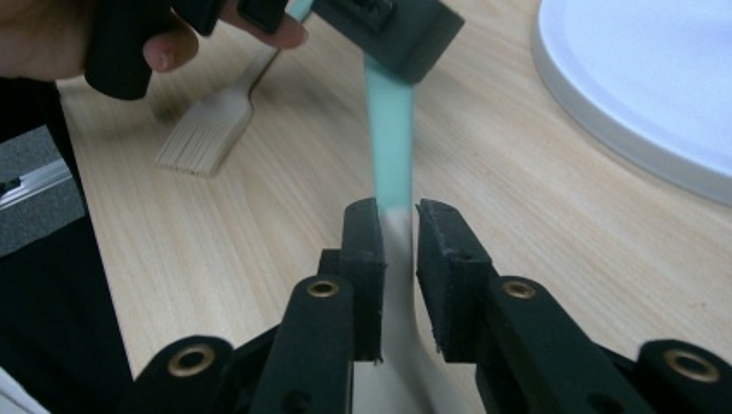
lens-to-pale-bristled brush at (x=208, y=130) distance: 18.1 cm
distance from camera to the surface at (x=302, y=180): 16.4 cm
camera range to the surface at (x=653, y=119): 14.9 cm
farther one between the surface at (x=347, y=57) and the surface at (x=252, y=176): the surface at (x=347, y=57)
